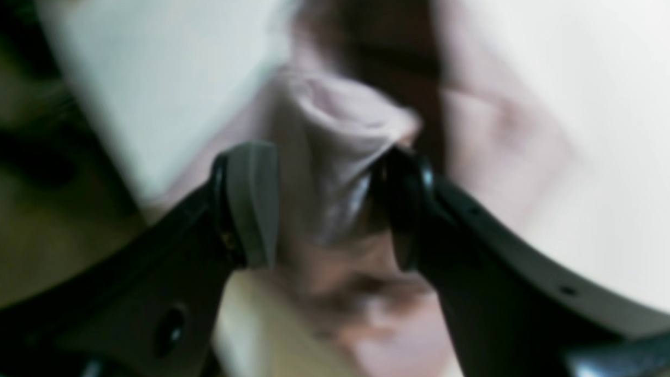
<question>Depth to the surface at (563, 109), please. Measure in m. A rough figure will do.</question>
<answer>0.21 meters</answer>
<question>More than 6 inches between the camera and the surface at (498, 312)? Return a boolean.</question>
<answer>false</answer>
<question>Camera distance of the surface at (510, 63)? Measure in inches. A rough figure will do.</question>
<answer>8 inches</answer>
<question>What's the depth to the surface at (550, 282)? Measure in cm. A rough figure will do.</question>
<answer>5 centimeters</answer>
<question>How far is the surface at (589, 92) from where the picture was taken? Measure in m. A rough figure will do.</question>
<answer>0.22 meters</answer>
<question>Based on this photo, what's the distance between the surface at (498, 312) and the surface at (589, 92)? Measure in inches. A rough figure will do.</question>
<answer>9 inches</answer>
